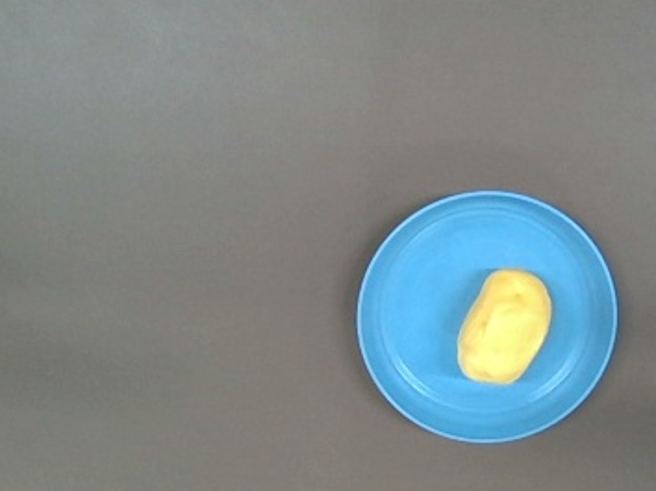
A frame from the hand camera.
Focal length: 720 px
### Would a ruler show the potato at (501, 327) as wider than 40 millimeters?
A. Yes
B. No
A

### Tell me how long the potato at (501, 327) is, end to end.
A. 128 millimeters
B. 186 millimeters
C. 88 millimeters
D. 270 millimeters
C

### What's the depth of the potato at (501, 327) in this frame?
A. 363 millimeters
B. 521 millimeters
B

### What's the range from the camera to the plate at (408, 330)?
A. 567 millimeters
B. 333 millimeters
A

